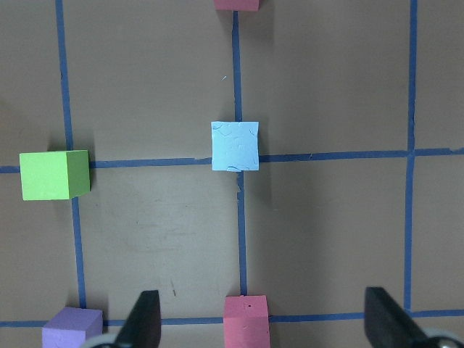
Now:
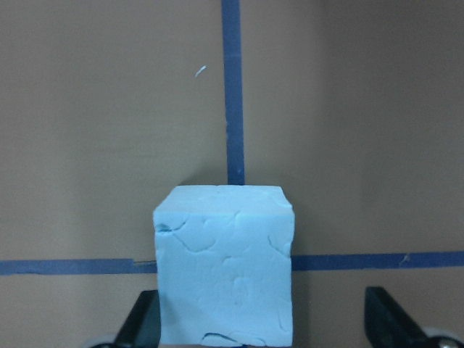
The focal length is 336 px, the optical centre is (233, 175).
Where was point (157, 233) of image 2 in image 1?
[212, 129]
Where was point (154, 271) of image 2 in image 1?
[203, 163]
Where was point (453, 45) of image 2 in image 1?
[323, 66]
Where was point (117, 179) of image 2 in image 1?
[189, 122]
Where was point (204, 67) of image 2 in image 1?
[225, 76]
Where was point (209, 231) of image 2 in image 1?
[230, 128]
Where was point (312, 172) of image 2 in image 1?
[269, 118]
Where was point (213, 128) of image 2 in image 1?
[229, 100]
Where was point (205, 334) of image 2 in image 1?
[228, 166]
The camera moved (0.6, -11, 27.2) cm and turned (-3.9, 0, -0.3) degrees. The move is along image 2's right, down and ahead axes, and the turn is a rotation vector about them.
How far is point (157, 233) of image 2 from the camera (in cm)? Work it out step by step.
Match in image 1: (212, 129)
Lens distortion: small
Without the rotation = (212, 129) rotated by (3.9, 0, 0.3) degrees = (212, 105)
Parallax in y = 105 - 233 = -128 px
Pixels from centre = 105 - 175 = -70 px
Depth = (focal length × move down - pixels from centre × move ahead) / parallax = (336 × (-11) - (-70) × 27.2) / (-128) = (-3696 - (-1904)) / (-128) = -1792 / (-128) = 14.0 cm
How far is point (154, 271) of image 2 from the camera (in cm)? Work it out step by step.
Match in image 1: (203, 163)
Lens distortion: small
Without the rotation = (203, 163) rotated by (3.9, 0, 0.3) degrees = (203, 140)
Parallax in y = 140 - 271 = -131 px
Pixels from centre = 140 - 175 = -35 px
Depth = (focal length × move down - pixels from centre × move ahead) / parallax = (336 × (-11) - (-35) × 27.2) / (-131) = (-3696 - (-952)) / (-131) = -2744 / (-131) = 20.9 cm
